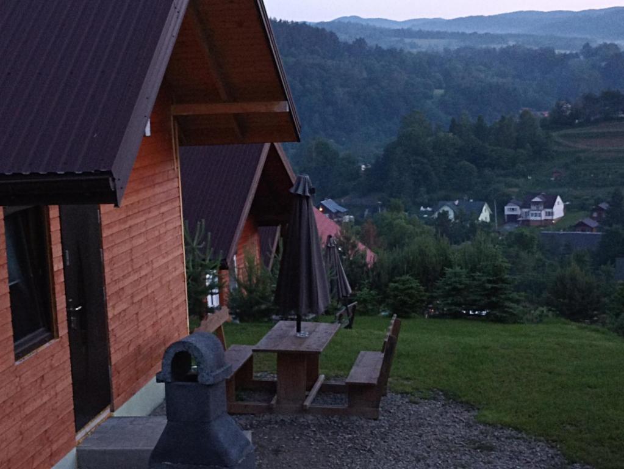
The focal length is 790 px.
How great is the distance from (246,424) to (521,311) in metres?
11.2

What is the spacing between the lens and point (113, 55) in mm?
4930

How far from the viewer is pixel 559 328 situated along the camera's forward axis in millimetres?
15227

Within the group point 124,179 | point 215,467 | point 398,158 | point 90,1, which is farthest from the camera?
point 398,158

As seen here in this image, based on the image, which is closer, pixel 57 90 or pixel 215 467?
pixel 215 467

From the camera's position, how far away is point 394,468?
21.0 feet

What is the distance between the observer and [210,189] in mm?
15781

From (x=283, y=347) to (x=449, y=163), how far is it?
2779 inches

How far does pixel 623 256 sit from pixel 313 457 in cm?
4543

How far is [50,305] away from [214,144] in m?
3.82

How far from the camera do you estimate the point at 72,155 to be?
14.4ft

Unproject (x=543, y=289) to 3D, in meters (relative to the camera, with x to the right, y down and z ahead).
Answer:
(9.17, 2.18, 31.16)

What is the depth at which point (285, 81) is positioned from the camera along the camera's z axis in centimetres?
775

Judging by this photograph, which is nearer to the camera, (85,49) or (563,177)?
(85,49)

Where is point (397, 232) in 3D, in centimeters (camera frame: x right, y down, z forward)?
(464, -12, 4275)

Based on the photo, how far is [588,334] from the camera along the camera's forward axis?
47.8 feet

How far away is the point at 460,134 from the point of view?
257ft

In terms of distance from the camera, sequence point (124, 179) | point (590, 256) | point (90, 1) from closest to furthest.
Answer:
point (124, 179), point (90, 1), point (590, 256)

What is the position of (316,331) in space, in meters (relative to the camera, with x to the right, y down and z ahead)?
(0.05, 1.02, 8.32)

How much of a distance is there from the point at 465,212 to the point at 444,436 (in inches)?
2087

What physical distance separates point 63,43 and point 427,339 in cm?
808

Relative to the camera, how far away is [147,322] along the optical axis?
25.1ft

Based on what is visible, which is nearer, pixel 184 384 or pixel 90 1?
pixel 184 384
